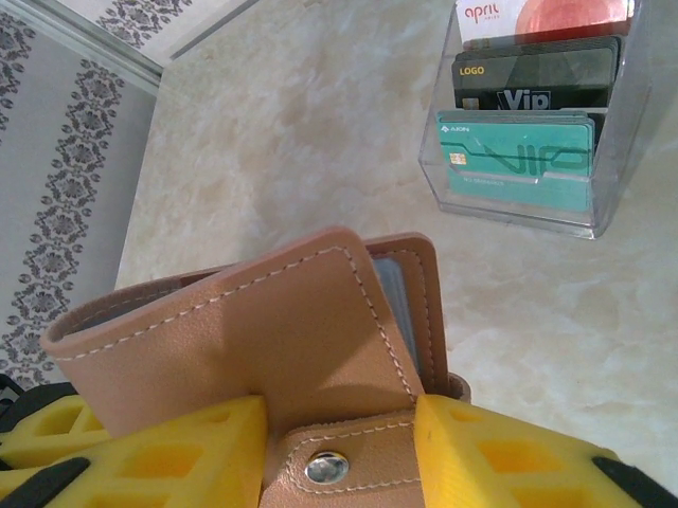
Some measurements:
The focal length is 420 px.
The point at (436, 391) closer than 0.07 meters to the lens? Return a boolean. false
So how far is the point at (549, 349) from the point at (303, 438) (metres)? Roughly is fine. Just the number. 0.19
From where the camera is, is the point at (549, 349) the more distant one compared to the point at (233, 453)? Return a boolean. true
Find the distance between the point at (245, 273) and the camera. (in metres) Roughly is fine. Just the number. 0.07
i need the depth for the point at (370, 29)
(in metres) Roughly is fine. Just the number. 0.40
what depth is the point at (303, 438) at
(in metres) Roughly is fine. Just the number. 0.09
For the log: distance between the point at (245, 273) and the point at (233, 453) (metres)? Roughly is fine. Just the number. 0.03
